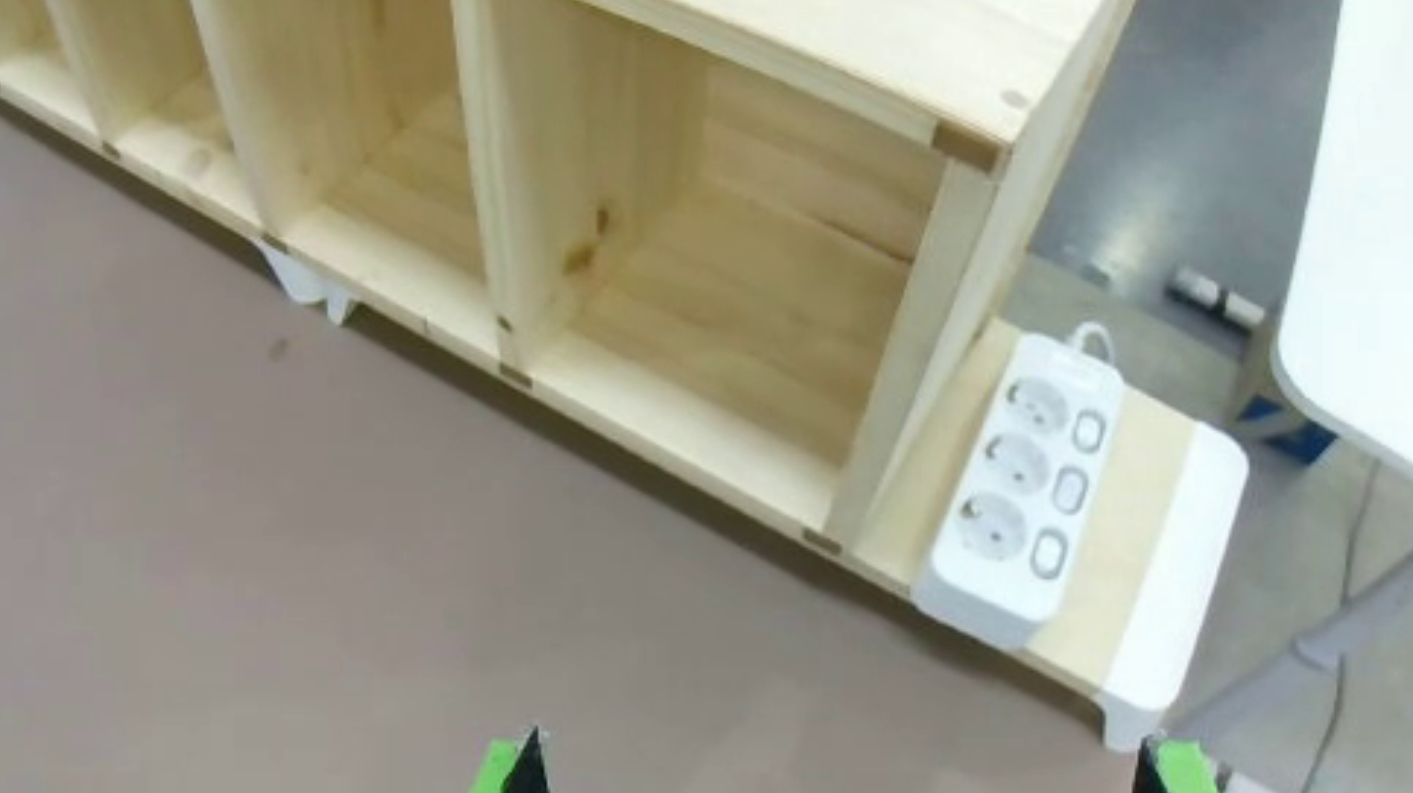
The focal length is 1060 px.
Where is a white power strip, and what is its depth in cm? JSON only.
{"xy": [1001, 563], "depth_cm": 51.6}
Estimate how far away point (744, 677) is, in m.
0.562
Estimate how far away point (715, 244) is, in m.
0.618
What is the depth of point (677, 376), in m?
0.570
